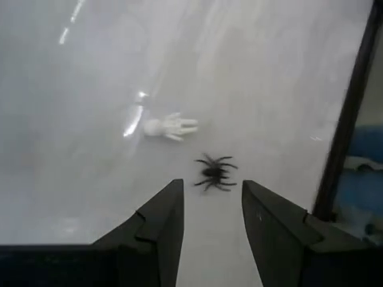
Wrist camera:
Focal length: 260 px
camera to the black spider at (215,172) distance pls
About 192mm from the camera.
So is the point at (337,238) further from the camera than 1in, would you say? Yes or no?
yes
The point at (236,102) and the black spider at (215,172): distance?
Straight line: 55mm.
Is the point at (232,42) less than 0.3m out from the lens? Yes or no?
yes
